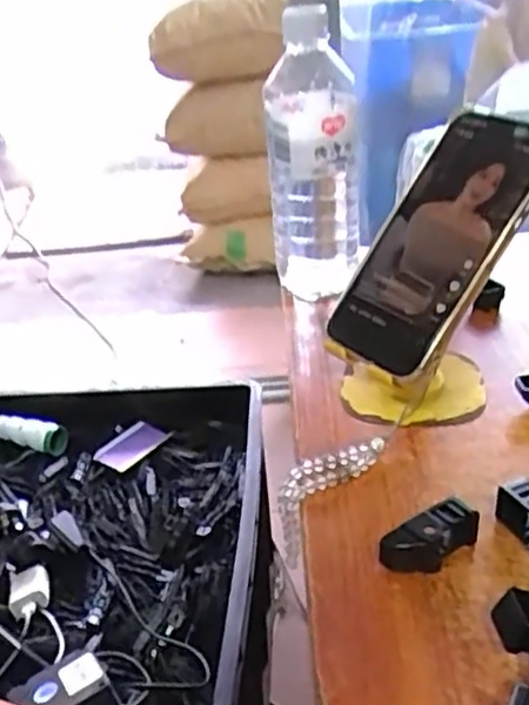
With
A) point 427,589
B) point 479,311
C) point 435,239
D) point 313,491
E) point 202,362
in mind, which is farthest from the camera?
point 202,362

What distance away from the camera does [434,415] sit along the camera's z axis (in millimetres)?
476

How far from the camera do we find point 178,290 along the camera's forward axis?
6.858ft

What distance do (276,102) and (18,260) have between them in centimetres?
195.6

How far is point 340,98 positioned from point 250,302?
1.313 m

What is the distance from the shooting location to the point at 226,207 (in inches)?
80.03

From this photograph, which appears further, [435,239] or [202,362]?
[202,362]

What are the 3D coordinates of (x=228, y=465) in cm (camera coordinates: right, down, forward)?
(-4.7, 14.9, 98.6)

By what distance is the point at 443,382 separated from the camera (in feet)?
1.630

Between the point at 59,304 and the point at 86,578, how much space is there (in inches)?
54.56

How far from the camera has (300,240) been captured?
601 millimetres

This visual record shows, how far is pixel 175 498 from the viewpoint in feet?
3.063

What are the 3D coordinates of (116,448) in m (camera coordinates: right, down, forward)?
(-0.205, 0.133, 1.042)

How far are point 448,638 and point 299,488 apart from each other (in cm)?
12.0

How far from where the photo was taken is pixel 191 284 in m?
2.140

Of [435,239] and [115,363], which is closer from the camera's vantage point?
[435,239]

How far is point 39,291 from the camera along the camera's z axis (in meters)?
2.166

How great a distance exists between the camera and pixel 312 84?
1.893 ft

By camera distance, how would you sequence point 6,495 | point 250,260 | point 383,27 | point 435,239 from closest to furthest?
point 435,239
point 6,495
point 250,260
point 383,27

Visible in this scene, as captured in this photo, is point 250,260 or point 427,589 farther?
point 250,260

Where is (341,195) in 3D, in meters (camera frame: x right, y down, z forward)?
(0.060, -0.122, 0.602)

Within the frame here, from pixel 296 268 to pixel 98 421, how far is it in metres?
0.554

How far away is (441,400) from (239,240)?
1.598 m
